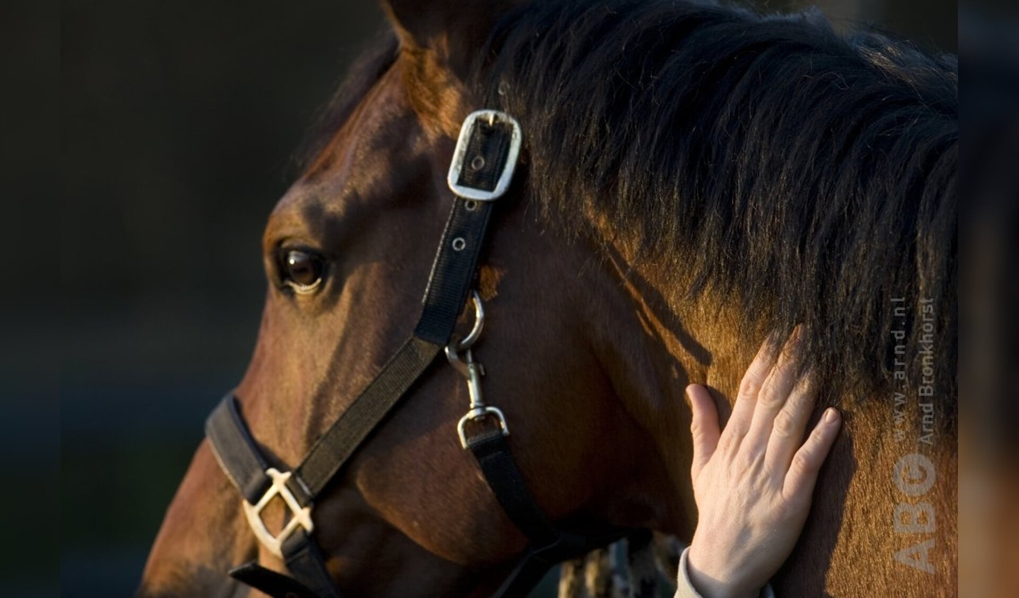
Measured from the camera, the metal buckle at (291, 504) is 1.042 m away.
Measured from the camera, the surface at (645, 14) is 0.959 m away.
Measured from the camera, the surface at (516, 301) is 0.959 m away.
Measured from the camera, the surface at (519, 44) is 0.962 m away.
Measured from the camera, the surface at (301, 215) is 1.010 m away.
